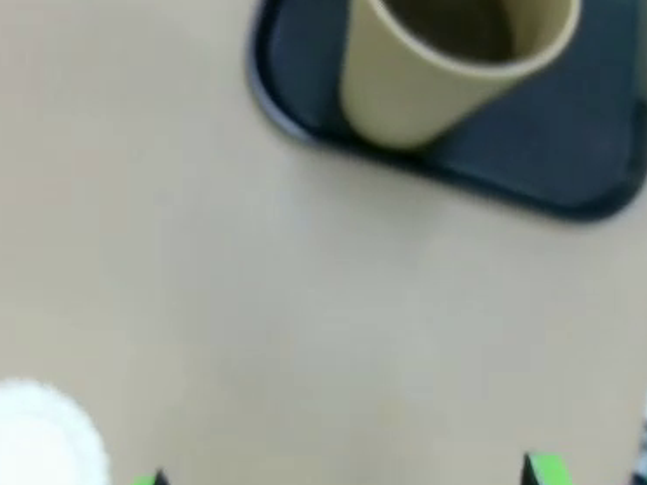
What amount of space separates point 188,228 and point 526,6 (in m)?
0.21

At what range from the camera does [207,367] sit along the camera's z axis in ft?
1.15

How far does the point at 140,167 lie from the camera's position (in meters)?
0.35

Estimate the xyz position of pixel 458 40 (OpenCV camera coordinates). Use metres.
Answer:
(0.076, -0.113, 0.340)

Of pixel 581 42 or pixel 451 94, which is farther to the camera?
pixel 581 42

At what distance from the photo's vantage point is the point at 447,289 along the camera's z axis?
14.42 inches

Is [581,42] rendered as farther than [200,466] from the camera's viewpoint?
Yes

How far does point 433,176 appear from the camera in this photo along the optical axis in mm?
362

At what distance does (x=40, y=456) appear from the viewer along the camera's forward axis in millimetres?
334

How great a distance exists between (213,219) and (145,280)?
5.2 centimetres

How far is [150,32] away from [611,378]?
35.8 centimetres

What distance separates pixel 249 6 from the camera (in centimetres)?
36.8

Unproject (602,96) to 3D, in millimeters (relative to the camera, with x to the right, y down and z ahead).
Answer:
(184, -97, 384)

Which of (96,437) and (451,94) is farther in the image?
(96,437)

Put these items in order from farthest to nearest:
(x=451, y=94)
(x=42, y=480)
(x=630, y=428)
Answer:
1. (x=630, y=428)
2. (x=42, y=480)
3. (x=451, y=94)

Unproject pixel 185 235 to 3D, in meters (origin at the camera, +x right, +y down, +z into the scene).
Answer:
(-0.078, -0.004, 0.354)

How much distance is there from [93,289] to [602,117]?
33.4cm

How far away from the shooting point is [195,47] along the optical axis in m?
0.36

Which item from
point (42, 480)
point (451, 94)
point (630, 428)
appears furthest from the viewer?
point (630, 428)

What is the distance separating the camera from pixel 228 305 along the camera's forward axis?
0.35 meters

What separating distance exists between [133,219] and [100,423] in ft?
0.39

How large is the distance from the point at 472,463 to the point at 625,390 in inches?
4.45

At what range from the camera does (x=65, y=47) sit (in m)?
0.35
